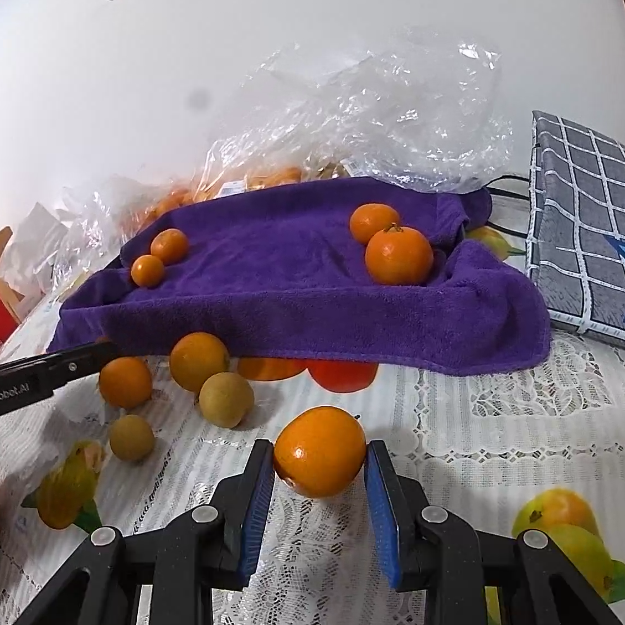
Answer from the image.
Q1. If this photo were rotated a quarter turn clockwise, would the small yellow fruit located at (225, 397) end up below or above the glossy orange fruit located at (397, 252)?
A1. Above.

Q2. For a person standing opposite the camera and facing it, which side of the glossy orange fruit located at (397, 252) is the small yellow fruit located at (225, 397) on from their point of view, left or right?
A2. Right.

